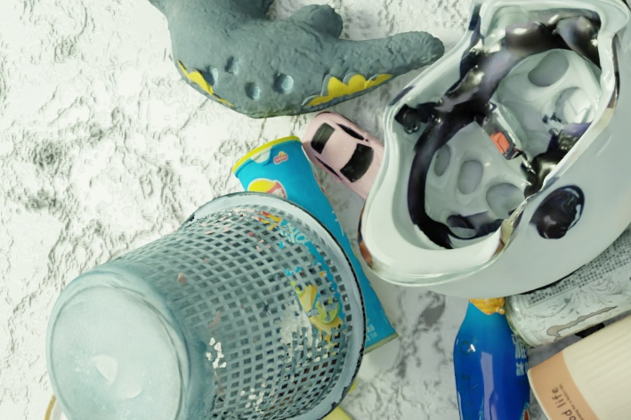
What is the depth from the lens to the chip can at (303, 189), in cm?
75.9
